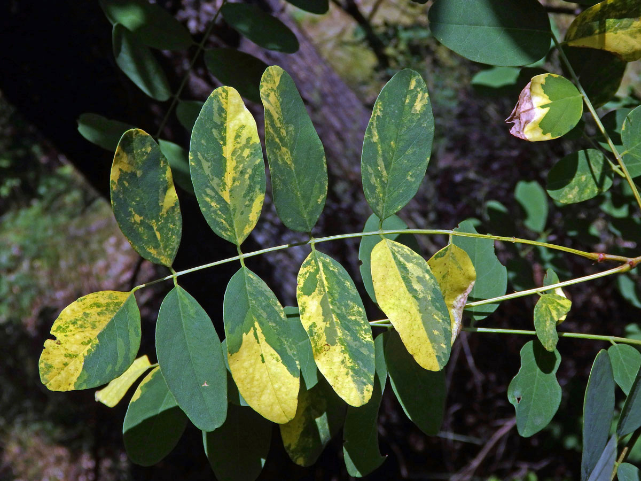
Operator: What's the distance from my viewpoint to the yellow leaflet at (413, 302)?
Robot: It's about 6.7 inches away.
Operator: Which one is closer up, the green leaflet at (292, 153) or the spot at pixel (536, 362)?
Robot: The green leaflet at (292, 153) is in front.
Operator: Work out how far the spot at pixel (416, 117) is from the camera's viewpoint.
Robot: The camera is 7.0 inches from the spot at pixel (416, 117).
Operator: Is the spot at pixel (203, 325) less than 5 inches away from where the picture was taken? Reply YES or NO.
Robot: NO
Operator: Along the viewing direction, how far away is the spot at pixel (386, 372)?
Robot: About 7.8 inches from the camera.
